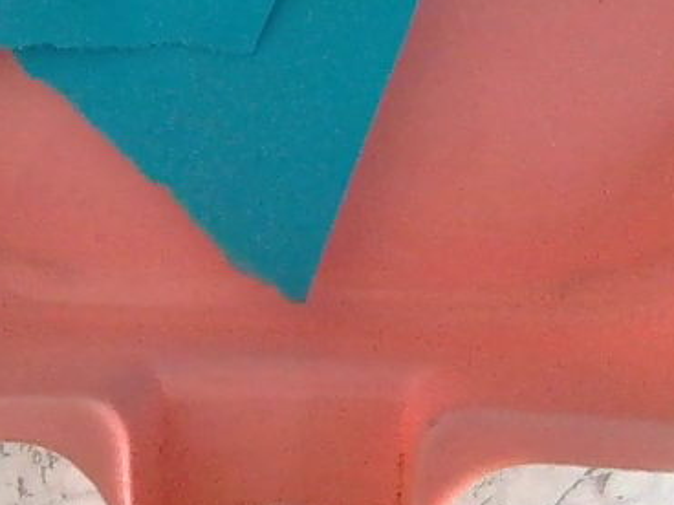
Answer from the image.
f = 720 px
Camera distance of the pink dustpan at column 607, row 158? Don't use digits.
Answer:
Eighty-seven millimetres
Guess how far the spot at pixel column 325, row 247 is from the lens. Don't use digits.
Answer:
Eighty-eight millimetres
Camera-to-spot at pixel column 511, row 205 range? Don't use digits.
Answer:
Eighty-seven millimetres
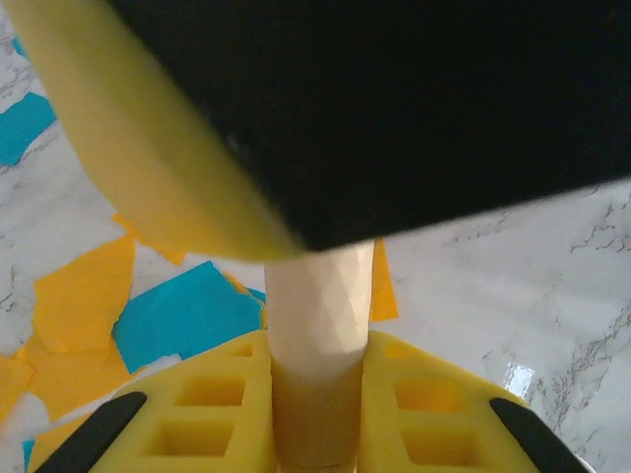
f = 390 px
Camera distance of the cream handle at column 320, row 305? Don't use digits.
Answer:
Seventy-two millimetres
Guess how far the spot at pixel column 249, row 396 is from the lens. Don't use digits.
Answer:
Sixty-nine millimetres
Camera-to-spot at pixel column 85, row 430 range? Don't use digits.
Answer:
Sixty-two millimetres
